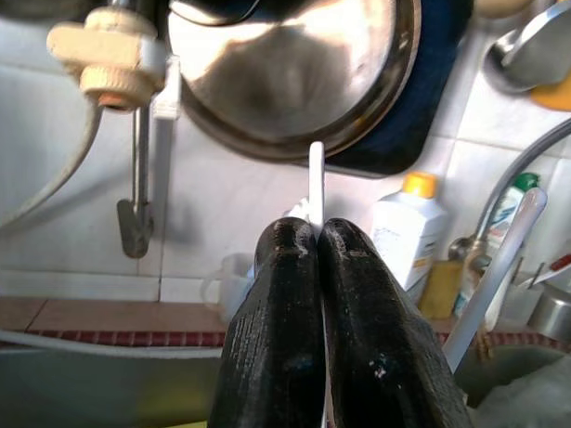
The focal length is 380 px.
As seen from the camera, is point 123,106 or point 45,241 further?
point 45,241

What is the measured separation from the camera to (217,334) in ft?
1.523

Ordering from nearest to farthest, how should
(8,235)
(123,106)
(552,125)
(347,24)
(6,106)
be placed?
(123,106)
(347,24)
(6,106)
(8,235)
(552,125)

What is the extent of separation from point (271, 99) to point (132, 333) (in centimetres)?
31.4

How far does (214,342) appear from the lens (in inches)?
17.82

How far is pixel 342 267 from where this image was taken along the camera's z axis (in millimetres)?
75

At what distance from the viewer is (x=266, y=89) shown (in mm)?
374

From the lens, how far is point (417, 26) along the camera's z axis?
37.9 centimetres

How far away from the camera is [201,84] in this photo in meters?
0.374

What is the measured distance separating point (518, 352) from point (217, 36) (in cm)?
61.8

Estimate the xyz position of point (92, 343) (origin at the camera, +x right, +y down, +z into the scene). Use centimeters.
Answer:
(-21.6, 14.6, 41.5)

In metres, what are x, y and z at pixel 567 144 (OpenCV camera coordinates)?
(0.440, -0.109, 0.570)

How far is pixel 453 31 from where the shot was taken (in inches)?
16.16

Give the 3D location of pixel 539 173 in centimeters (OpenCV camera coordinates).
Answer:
(40.0, -6.4, 57.7)

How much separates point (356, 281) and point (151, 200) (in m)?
0.427

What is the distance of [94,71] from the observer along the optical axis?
222 mm

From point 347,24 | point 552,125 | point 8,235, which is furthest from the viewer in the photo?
point 552,125

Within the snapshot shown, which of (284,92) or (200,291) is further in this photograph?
(200,291)

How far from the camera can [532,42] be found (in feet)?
1.364

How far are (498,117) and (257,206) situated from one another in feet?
1.204

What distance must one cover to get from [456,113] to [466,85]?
0.038m

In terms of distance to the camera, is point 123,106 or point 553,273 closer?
point 123,106

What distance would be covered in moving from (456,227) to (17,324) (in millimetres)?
598
